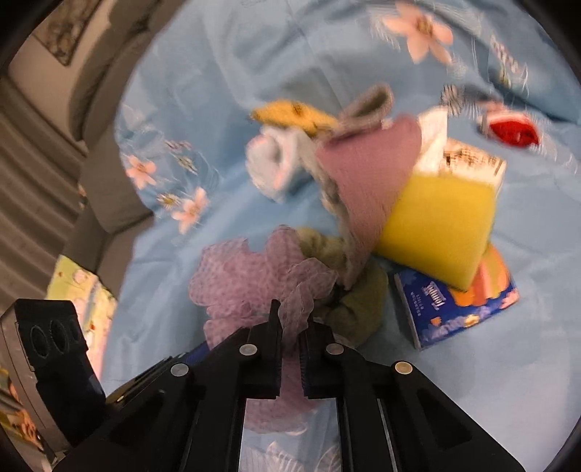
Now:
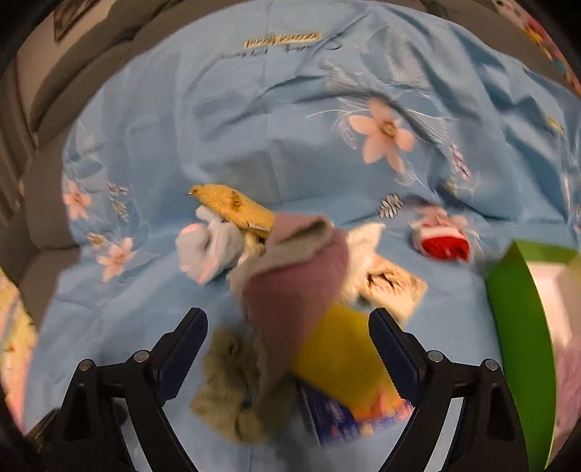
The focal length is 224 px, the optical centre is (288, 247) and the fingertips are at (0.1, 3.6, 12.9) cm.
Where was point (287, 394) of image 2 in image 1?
[381, 282]
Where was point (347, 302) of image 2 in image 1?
[428, 175]
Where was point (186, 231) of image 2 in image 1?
[254, 147]
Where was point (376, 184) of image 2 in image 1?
[430, 80]
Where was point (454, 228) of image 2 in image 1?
[519, 115]
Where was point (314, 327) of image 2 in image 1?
[400, 188]
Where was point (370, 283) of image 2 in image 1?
[448, 162]
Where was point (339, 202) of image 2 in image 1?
[401, 103]
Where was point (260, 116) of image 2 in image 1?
[299, 38]
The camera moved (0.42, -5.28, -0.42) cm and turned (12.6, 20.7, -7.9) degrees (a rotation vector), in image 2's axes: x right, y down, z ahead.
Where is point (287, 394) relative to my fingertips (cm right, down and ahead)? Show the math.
Match in image 1: (381, 282)
Lens distortion: too large to triangulate
Estimated depth: about 14.6 cm
Right of the camera: about -0.1 cm
Down from the camera: about 11.4 cm
From the fingertips = (right, down, depth) - fingertips = (-0.1, 11.4, 14.6) - (0.1, 3.6, 12.9) = (-0.2, 7.8, 1.7) cm
If I closed now, would that point be between the fingertips? no
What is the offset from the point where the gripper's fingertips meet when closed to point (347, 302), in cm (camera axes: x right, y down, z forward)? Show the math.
Match in image 1: (428, 175)
Lens distortion: too large to triangulate
Estimated depth: about 18.7 cm
Right of the camera: about 5.1 cm
Down from the camera: about 4.8 cm
From the fingertips = (right, down, depth) - fingertips = (5.1, 4.8, 18.7) - (0.1, 3.6, 12.9) = (5.0, 1.2, 5.8) cm
If I closed now, would that point be between the fingertips? no
